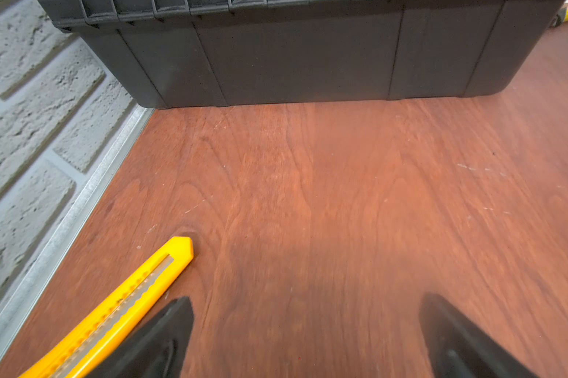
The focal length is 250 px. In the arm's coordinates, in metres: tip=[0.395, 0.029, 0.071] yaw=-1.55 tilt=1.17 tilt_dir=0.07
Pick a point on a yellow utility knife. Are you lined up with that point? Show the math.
Yellow utility knife: at (122, 304)
Where the gripper would land if lowered vertically: (322, 335)
Gap right in the picture ≈ -0.136 m
Gap up in the picture ≈ 0.018 m
Picture right, in the arm's axes = (cos(yaw), sin(yaw)) = (cos(-1.55), sin(-1.55)) = (0.021, -1.000)
Picture up, in the arm's axes = (-sin(yaw), cos(yaw)) = (1.000, 0.021)
Move = gap right * picture right + gap up * picture up = -0.136 * (0.021, -1.000) + 0.018 * (1.000, 0.021) = (0.015, 0.136) m
Goal = tip + move = (0.395, 0.029) + (0.015, 0.136) = (0.410, 0.165) m
Distance to move = sqrt(0.015^2 + 0.136^2) = 0.137 m
Lined up (within 0.02 m)? 0.137 >= 0.02, so no
